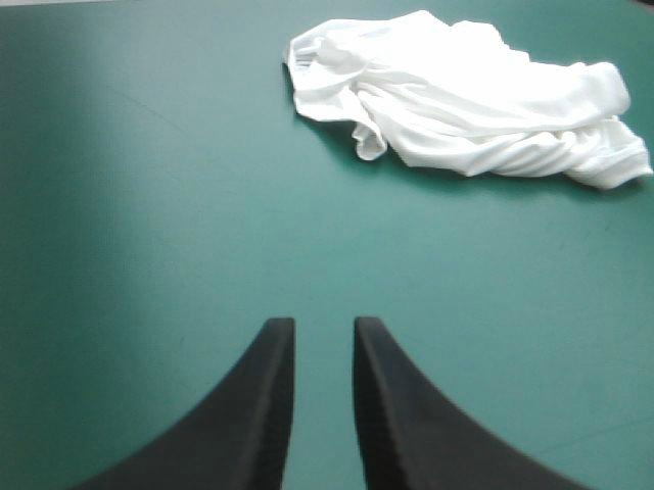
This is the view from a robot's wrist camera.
| claw alignment to the T-shirt at (460, 92) | right 5.2in, then up 0.6in |
| the T-shirt at (460, 92) along-axis offset from the gripper tips | 15.5in |
